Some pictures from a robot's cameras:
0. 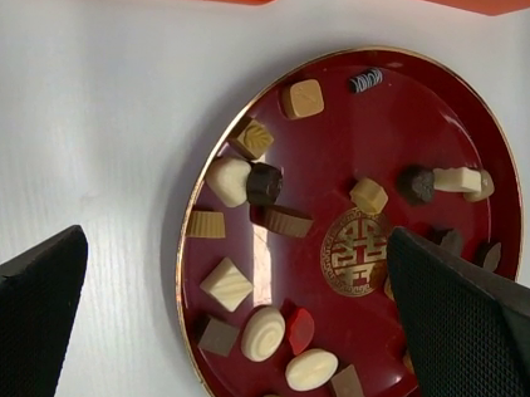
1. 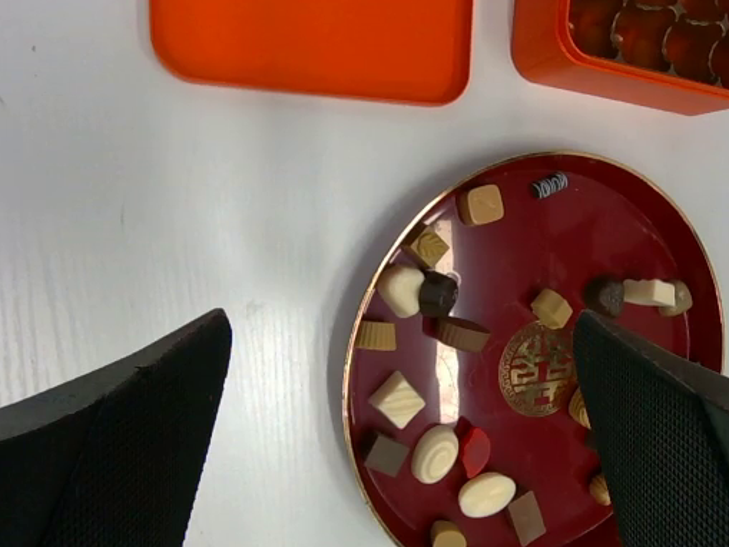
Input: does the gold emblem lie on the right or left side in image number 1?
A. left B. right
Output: B. right
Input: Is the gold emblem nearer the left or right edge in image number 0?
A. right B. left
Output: A. right
